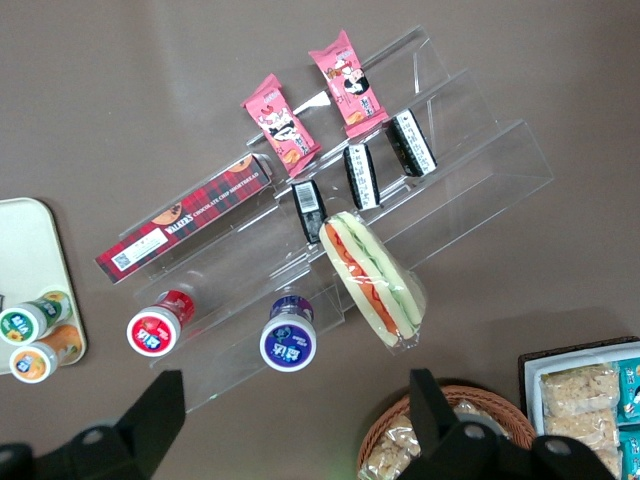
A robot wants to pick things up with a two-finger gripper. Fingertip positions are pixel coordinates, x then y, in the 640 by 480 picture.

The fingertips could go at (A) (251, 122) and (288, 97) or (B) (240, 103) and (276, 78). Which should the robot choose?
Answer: A

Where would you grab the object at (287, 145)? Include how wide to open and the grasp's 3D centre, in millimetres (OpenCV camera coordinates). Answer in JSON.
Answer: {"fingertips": [[248, 124], [314, 130]], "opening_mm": 89, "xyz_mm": [-58, -153, 519]}

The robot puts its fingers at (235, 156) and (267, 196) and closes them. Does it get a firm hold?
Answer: No

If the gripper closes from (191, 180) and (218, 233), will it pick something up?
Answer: Yes

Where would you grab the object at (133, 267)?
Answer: [[175, 197], [203, 237]]

